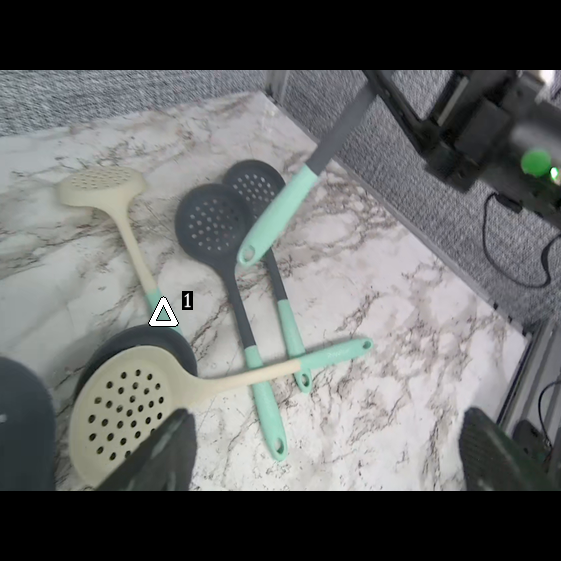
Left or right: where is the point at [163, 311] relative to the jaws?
left
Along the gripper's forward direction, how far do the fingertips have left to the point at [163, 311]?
23.0 cm
